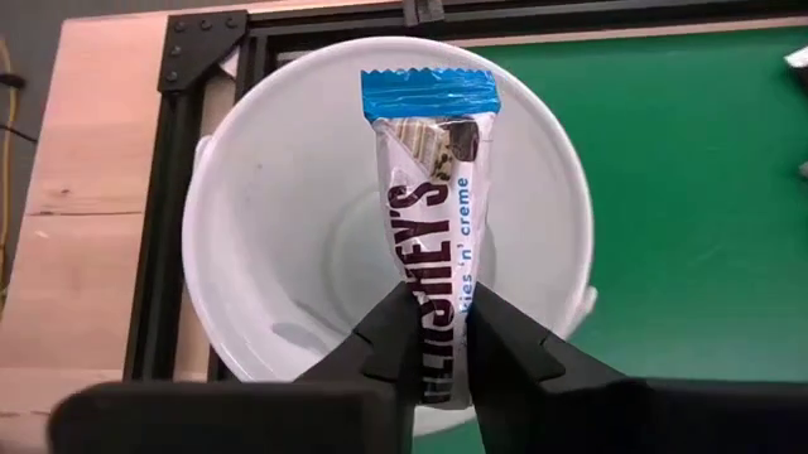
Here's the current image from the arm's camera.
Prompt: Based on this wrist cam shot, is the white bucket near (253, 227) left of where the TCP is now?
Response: Yes.

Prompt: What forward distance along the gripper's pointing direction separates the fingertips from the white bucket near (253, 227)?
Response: Approx. 6.8cm.

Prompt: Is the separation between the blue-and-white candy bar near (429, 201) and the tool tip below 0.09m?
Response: Yes.

